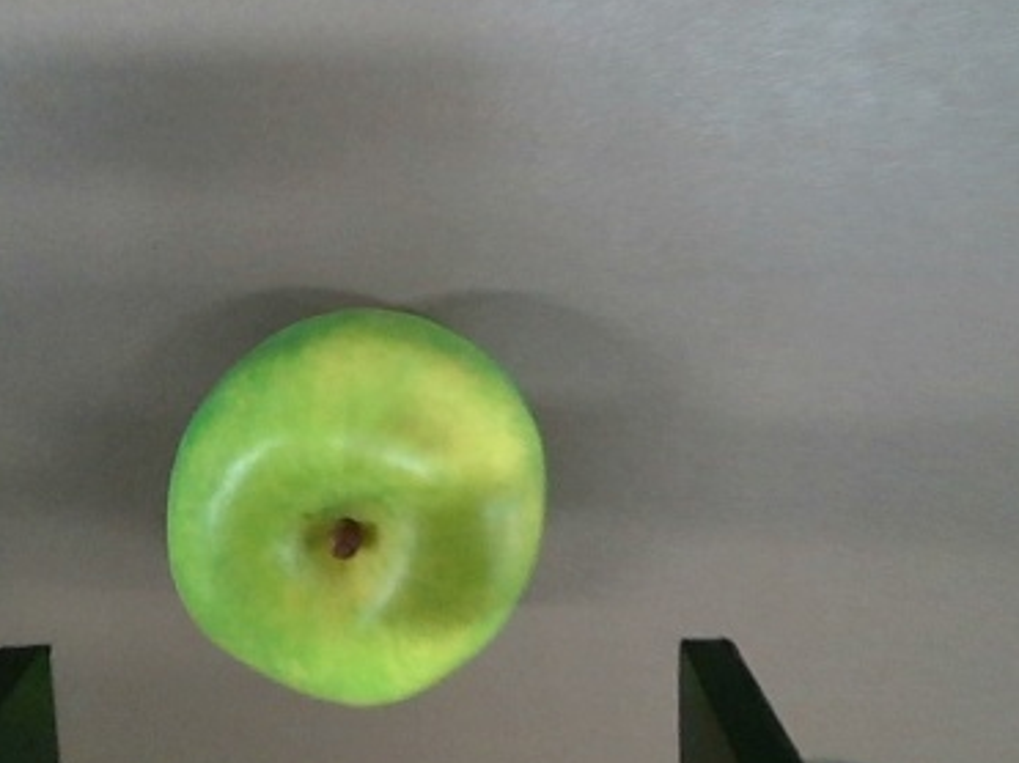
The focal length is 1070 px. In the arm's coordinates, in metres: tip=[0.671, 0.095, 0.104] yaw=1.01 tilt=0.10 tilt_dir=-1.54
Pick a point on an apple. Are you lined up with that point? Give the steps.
Apple: at (361, 470)
Spot straight below the gripper: (396, 551)
Gap right in the picture ≈ -0.007 m
Gap up in the picture ≈ 0.016 m
Picture right, in the arm's axes = (cos(yaw), sin(yaw)) = (cos(1.01), sin(1.01)) = (0.532, 0.847)
Picture up, in the arm's axes = (-sin(yaw), cos(yaw)) = (-0.847, 0.532)
Move = gap right × picture right + gap up × picture up = -0.007 × (0.532, 0.847) + 0.016 × (-0.847, 0.532) = (-0.017, 0.003) m
Target = tip + move = (0.671, 0.095) + (-0.017, 0.003) = (0.654, 0.098) m
Distance to move = √((-0.017)² + 0.003²) = 0.017 m
Lined up (within 0.02 m)? 0.017 < 0.02, so yes
